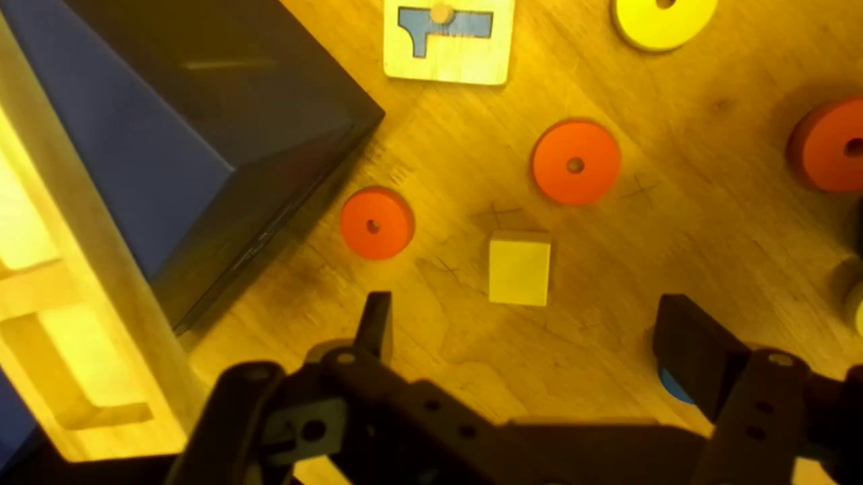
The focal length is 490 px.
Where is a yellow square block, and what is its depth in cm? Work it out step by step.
Pixel: (520, 250)
Endpoints: (517, 303), (521, 231)
Size in pixels = sqrt((521 - 517)**2 + (303 - 231)**2) = 72 px
True size ~ 3.4 cm
Depth = focal length * true size / size in pixels = 490 * 3.4 / 72 = 23.1 cm
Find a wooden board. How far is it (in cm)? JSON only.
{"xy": [103, 379], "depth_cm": 15.5}
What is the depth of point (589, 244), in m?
0.23
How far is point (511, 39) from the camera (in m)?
0.21
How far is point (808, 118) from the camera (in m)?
0.19
